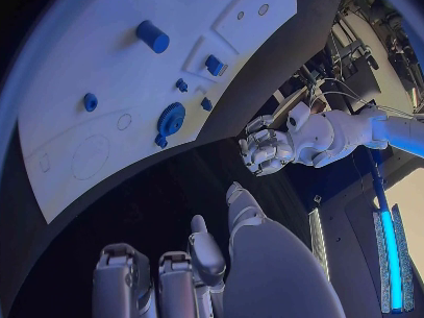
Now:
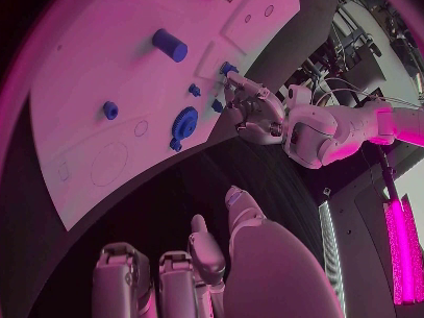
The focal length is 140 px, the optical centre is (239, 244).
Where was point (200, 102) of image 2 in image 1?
[188, 98]
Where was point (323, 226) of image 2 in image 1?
[313, 233]
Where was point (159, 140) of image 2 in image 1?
[144, 135]
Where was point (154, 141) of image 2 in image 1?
[138, 136]
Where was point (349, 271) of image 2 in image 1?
[337, 279]
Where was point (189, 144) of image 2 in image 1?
[175, 141]
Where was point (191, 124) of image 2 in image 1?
[177, 120]
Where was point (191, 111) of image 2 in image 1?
[177, 106]
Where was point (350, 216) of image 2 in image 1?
[340, 224]
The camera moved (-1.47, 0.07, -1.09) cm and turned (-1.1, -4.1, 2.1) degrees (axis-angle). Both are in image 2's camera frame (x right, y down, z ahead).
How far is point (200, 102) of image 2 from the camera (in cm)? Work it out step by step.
In image 1: (188, 98)
Lens distortion: too large to triangulate
Depth by eye ≈ 21.8 cm
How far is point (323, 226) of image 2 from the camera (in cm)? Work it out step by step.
In image 1: (313, 233)
Lens distortion: too large to triangulate
Depth by eye ≈ 214.8 cm
